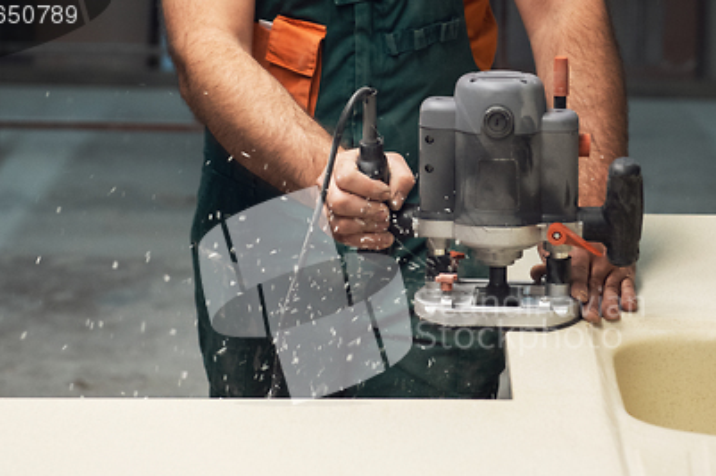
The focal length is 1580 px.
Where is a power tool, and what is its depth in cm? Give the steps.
Pixel: (511, 200)
Edges: (507, 72), (515, 325)
Size in pixels = √((515 - 507)² + (325 - 72)²) = 253 px
Real size ≈ 26.4 cm
Depth = focal length · real size / size in pixels = 1580 · 26.4 / 253 = 164.9 cm
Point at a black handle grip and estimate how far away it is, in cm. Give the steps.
Pixel: (618, 214)
Edges: (611, 262), (625, 157)
Size in pixels = √((625 - 611)² + (262 - 157)²) = 106 px
Real size ≈ 11.2 cm
Depth = focal length · real size / size in pixels = 1580 · 11.2 / 106 = 166.9 cm
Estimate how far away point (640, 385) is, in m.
1.760
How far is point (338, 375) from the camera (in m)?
1.954
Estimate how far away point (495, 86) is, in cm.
159.8
